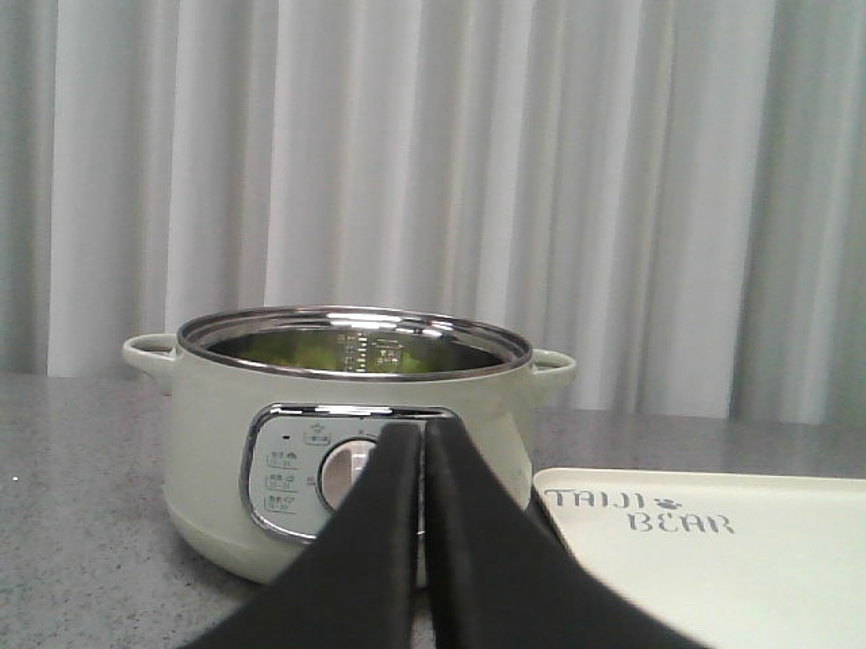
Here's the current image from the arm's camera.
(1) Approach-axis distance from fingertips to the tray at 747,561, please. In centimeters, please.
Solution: 24.8 centimeters.
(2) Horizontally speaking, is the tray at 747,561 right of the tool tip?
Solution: Yes.
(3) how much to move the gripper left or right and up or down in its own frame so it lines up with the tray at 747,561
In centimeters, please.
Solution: Right: 22.3 centimeters, down: 25.8 centimeters.
